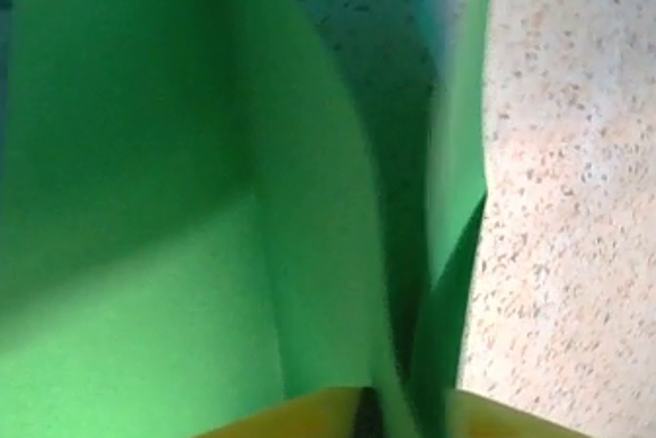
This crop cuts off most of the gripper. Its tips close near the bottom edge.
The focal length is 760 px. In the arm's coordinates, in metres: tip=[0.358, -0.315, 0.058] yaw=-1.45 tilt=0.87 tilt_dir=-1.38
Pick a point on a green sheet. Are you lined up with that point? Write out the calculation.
Green sheet: at (190, 268)
Going straight down, the gripper lands at: (187, 294)
Error right in the image ≈ 0.000 m
Error up in the image ≈ 0.004 m
Image right, in the arm's axes = (cos(yaw), sin(yaw)) = (cos(-1.45), sin(-1.45)) = (0.121, -0.993)
Image up, in the arm's axes = (-sin(yaw), cos(yaw)) = (0.993, 0.121)
Move = error right × image right + error up × image up = 0.000 × (0.121, -0.993) + 0.004 × (0.993, 0.121) = (0.004, 0.000) m
Target = tip + move = (0.358, -0.315) + (0.004, 0.000) = (0.362, -0.315) m
Length of the move = √(0.004² + 0.000²) = 0.004 m
Lined up (within 0.02 m)? 0.004 < 0.02, so yes
